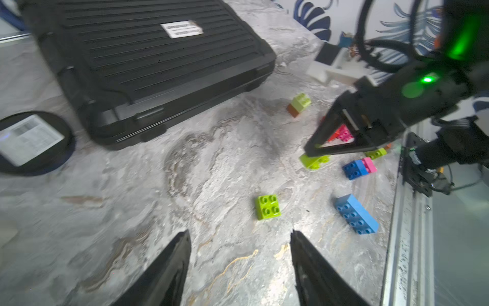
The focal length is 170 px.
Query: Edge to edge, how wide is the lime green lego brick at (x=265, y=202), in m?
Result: Maybe 0.036 m.
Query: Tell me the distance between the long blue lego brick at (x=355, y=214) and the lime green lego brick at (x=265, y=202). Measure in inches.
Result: Best guess: 6.5 in.
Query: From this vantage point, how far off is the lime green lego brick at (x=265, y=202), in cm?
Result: 26.3 cm, roughly.
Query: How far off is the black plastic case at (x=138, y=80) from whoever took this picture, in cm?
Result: I'd say 22.8 cm.
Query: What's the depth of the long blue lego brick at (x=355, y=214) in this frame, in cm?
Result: 29.3 cm, roughly.
